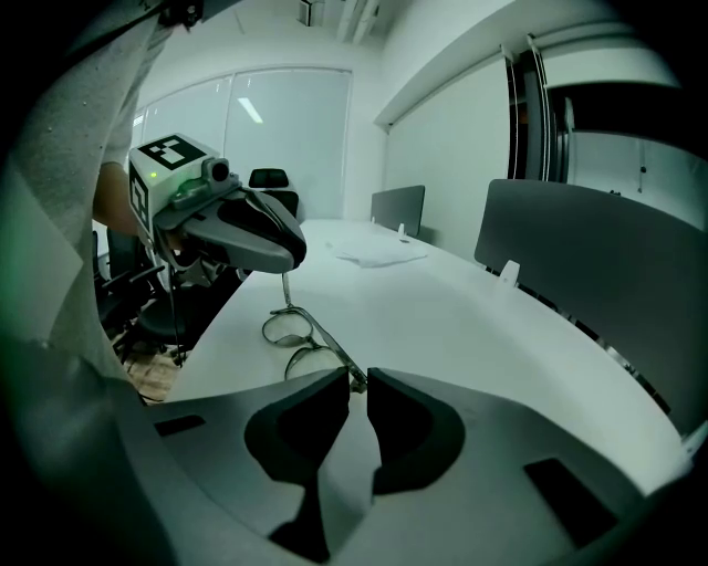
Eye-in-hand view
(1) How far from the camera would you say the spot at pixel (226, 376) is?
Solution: 11.3 centimetres
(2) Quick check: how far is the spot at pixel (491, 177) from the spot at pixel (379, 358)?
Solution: 82.6 centimetres
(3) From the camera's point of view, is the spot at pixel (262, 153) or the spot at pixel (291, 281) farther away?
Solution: the spot at pixel (262, 153)
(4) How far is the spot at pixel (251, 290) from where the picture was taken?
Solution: 24.5 centimetres
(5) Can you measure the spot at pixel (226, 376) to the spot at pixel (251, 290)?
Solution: 16.0 centimetres
